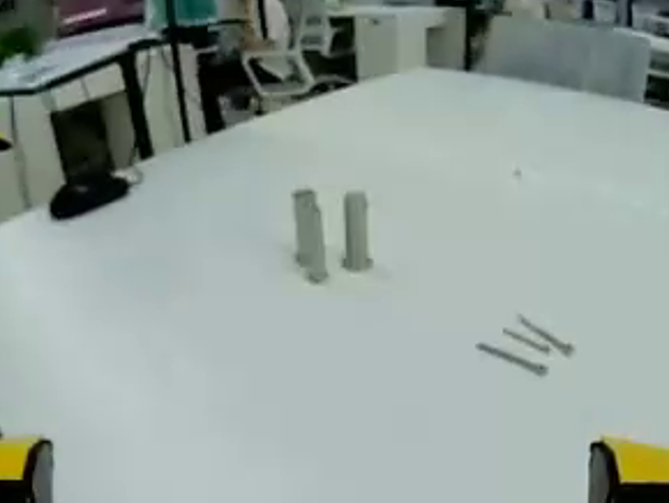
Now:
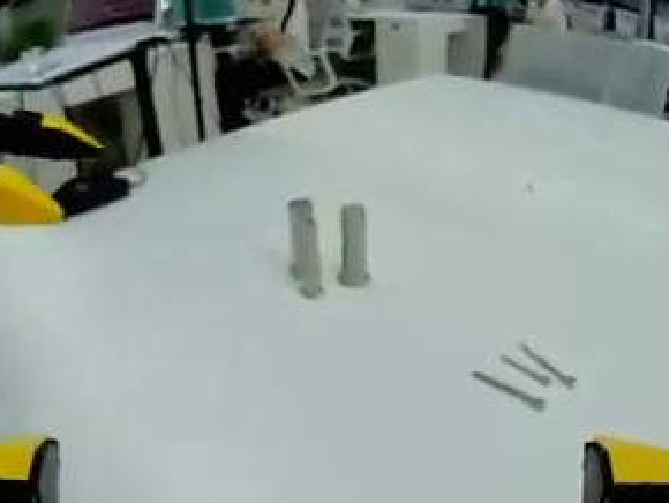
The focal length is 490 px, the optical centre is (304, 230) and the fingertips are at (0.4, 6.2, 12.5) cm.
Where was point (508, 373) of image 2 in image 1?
[510, 343]
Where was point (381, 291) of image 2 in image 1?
[384, 275]
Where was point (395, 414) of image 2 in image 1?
[405, 388]
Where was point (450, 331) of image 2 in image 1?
[451, 310]
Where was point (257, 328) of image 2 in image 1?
[266, 315]
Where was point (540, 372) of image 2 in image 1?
[540, 342]
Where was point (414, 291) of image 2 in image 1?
[415, 274]
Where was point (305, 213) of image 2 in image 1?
[309, 202]
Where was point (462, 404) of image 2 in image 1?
[466, 381]
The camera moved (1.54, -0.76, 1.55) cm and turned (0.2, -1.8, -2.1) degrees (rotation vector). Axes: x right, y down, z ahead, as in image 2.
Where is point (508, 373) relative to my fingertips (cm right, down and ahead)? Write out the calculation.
Same point in image 1: (510, 343)
Lens distortion: too large to triangulate
Estimated depth ≈ 28.8 cm
Right of the camera ≈ 13.2 cm
Down from the camera ≈ 9.2 cm
Offset = (right, down, depth) - fingertips = (13.2, 9.2, 28.8) - (0.4, 6.2, 12.5) = (12.8, 3.0, 16.3) cm
Between the fingers? no
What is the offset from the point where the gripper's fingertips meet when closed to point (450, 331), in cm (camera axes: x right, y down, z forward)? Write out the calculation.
Same point in image 1: (451, 310)
Lens distortion: small
Corrected for the turn = (451, 310) rotated by (-0.2, 1.8, 2.1) degrees = (465, 318)
Disparity in x = 465 - 450 = 15 px
Pixels from centre = 465 - 304 = 161 px
Depth = (focal length × move right - pixels from centre × move ahead) / disparity = (490 × 1.54 - 161 × 1.55) / 15 = (754.6 - 249.55) / 15 = 505.05 / 15 = 33.7 cm
Right of the camera ≈ 10.5 cm
Down from the camera ≈ 7.2 cm
Offset = (right, down, depth) - fingertips = (10.5, 7.2, 33.7) - (0.4, 6.2, 12.5) = (10.1, 1.0, 21.2) cm
Between the fingers? no
